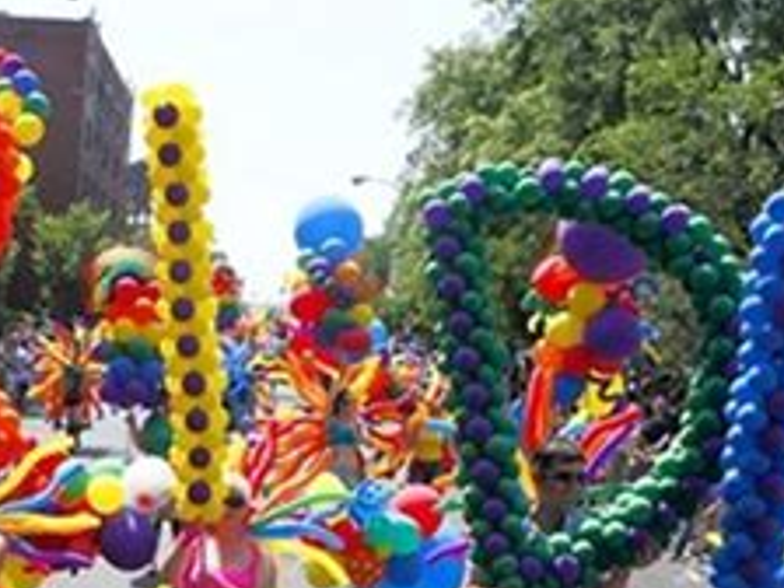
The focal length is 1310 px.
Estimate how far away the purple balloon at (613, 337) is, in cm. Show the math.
Edges: (583, 334), (642, 333)
True size ≈ 26.1 cm
Size in pixels = √((642 − 583)² + (334 − 333)²) = 59 px
Distance = focal length × true size / size in pixels = 1310 × 26.1 / 59 = 579.5 cm
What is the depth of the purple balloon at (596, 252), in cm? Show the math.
Edges: (557, 244), (646, 264)
True size ≈ 37.4 cm
Size in pixels = √((646 − 557)² + (264 − 244)²) = 91 px
Distance = focal length × true size / size in pixels = 1310 × 37.4 / 91 = 538.4 cm
